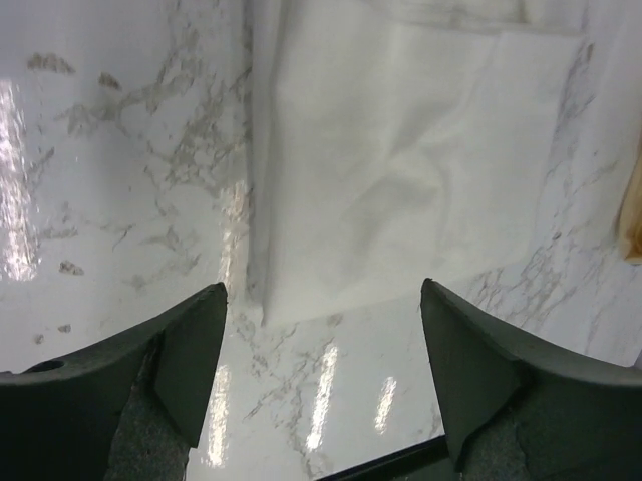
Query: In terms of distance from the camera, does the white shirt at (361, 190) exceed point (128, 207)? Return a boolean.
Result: true
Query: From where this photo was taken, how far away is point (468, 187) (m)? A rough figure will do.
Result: Approximately 0.29 m.
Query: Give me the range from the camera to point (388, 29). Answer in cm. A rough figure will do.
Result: It's about 22 cm away.
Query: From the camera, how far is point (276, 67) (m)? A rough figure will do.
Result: Maybe 0.20 m.
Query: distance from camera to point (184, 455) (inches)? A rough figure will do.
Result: 4 in.
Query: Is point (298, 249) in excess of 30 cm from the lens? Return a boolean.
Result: false
